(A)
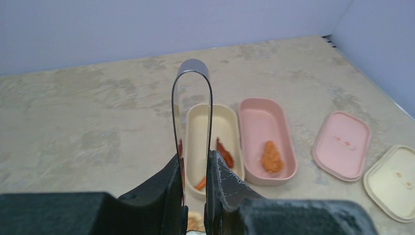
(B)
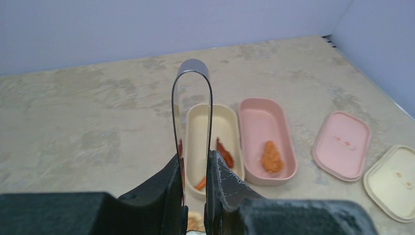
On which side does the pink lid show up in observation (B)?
right
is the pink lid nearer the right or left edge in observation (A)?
right
